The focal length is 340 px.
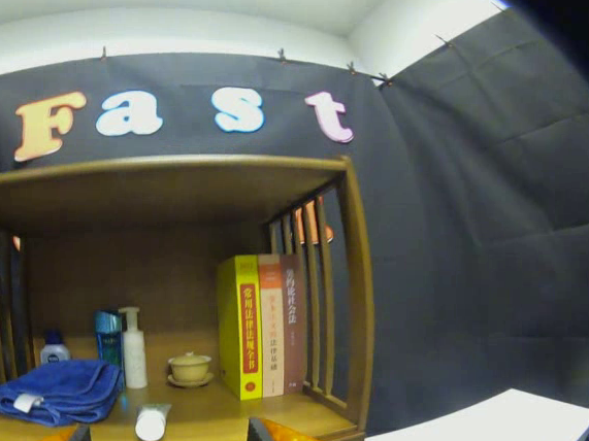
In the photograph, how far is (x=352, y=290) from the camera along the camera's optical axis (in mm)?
445

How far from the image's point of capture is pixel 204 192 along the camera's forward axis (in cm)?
50.3

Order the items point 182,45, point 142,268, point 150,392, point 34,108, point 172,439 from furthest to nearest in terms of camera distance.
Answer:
point 182,45, point 34,108, point 142,268, point 150,392, point 172,439

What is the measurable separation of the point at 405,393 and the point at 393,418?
0.417 ft

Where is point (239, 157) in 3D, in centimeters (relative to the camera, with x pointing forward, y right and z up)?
(42.1, -6.4, 9.3)

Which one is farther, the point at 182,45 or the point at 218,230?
the point at 182,45

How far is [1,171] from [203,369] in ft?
3.548

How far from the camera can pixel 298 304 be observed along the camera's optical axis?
1.912 feet

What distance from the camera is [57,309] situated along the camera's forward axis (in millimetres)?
556

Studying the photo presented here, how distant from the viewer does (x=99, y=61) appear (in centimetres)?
118.4

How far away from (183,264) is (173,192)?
10.72 inches

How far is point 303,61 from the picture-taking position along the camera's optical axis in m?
1.582

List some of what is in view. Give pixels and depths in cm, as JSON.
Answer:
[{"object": "countertop", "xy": [210, 418], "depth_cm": 40.4}, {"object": "white tube", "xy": [151, 420], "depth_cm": 31.5}, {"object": "white pump bottle", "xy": [133, 349], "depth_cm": 55.6}, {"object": "shelf roof", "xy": [138, 181], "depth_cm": 41.5}, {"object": "small bottle", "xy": [54, 348], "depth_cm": 49.5}, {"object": "folded blue towel", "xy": [58, 391], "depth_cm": 33.3}]

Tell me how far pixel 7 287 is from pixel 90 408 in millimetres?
324

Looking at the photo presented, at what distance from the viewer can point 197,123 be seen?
1223mm

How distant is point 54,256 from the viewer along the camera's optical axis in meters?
0.588

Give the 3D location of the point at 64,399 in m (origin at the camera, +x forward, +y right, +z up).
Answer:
(0.325, -0.309, -0.285)

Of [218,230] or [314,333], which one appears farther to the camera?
[218,230]
